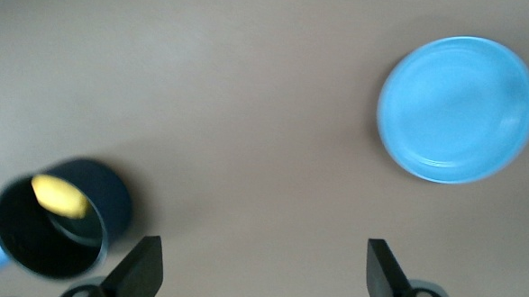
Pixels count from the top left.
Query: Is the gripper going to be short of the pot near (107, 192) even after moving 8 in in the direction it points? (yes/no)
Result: yes
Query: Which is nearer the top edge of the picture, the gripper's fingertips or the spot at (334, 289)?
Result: the gripper's fingertips
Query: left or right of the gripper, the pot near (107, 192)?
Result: left
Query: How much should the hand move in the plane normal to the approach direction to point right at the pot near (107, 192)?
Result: 10.1 in left and 3.5 in down
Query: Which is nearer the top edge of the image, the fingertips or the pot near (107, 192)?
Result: the pot near (107, 192)
